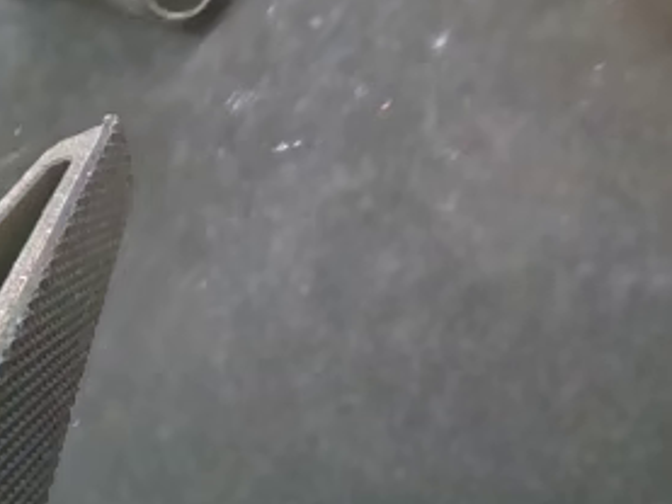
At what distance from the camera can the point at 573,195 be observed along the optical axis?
0.871 ft

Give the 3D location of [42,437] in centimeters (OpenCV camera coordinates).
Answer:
(-3.7, 2.3, 10.1)

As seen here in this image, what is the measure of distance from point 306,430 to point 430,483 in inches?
1.73

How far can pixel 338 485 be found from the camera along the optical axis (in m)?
0.254

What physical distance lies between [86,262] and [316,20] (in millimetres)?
230

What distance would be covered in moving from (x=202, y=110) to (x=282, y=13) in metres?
0.054

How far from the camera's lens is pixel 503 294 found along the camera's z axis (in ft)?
0.853

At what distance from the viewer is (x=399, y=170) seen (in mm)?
287

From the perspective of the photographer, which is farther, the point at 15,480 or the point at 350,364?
the point at 350,364

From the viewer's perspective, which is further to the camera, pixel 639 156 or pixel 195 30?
pixel 195 30

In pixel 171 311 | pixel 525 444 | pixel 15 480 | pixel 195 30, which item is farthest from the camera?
pixel 195 30

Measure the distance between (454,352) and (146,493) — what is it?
4.45 inches

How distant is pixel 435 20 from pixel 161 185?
0.417ft

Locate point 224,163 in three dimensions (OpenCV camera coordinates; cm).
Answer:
(-4.4, -3.5, 31.0)

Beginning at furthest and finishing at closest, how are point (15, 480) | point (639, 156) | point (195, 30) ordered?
point (195, 30) > point (639, 156) > point (15, 480)

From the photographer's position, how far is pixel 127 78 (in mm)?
342

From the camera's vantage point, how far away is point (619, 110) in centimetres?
27.2

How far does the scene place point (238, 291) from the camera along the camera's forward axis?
0.945 ft

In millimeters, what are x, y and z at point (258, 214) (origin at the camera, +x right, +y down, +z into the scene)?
(-29, -14, 297)

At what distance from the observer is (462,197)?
0.277 m

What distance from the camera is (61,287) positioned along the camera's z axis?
0.108 m

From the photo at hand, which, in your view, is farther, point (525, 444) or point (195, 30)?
point (195, 30)

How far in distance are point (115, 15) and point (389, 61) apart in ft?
0.449
